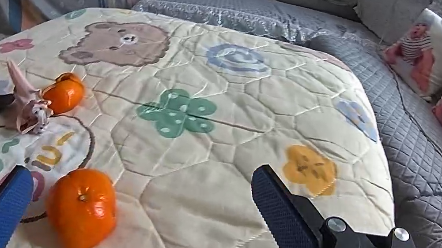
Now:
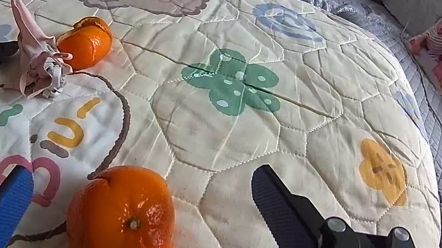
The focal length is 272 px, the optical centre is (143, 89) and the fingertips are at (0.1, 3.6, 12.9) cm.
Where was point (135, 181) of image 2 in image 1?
[86, 176]
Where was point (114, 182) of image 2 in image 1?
[74, 176]
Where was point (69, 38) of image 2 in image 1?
[51, 90]
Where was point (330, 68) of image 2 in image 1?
[268, 92]
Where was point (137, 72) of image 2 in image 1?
[102, 112]
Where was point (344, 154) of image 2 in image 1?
[269, 159]
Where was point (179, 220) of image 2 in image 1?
[123, 207]
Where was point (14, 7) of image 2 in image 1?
[9, 67]
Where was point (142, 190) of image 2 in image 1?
[91, 180]
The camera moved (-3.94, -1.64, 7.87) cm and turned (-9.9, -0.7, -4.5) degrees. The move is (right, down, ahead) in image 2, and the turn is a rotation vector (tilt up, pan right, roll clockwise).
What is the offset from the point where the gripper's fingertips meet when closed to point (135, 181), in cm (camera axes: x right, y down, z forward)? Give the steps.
Same point in image 1: (86, 176)
Lens distortion: small
Without the rotation = (86, 176) rotated by (9.9, 0.7, 4.5) degrees = (87, 122)
Shift in y = 122 - 181 = -59 px
Pixels from centre = 122 - 89 = 33 px
Depth = (focal length · move down - pixels from centre · move ahead) / shift = (272 · (-1.64) - 33 · 7.87) / (-59) = (-446.08 - 259.71) / (-59) = -705.79 / (-59) = 12.0 cm
Right of the camera = (x - centre x) · depth / focal length = (135 - 143) · 12.0 / 272 = -0.4 cm
Down from the camera = (y - centre y) · depth / focal length = (181 - 89) · 12.0 / 272 = 4.1 cm
Offset = (right, down, depth) - fingertips = (-0.4, 4.1, 12.0) - (0.1, 3.6, 12.9) = (-0.5, 0.5, -0.9) cm
Between the fingers? yes
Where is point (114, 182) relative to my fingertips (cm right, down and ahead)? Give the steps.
Same point in image 1: (74, 176)
Lens distortion: small
Without the rotation = (74, 176) rotated by (9.9, 0.7, 4.5) degrees = (75, 121)
Shift in y = 121 - 182 = -61 px
Pixels from centre = 121 - 89 = 32 px
Depth = (focal length · move down - pixels from centre · move ahead) / shift = (272 · (-1.64) - 32 · 7.87) / (-61) = (-446.08 - 251.84) / (-61) = -697.92 / (-61) = 11.4 cm
Right of the camera ≈ -1.3 cm
Down from the camera ≈ 4.1 cm
Offset = (right, down, depth) - fingertips = (-1.3, 4.1, 11.4) - (0.1, 3.6, 12.9) = (-1.4, 0.5, -1.5) cm
Between the fingers? yes
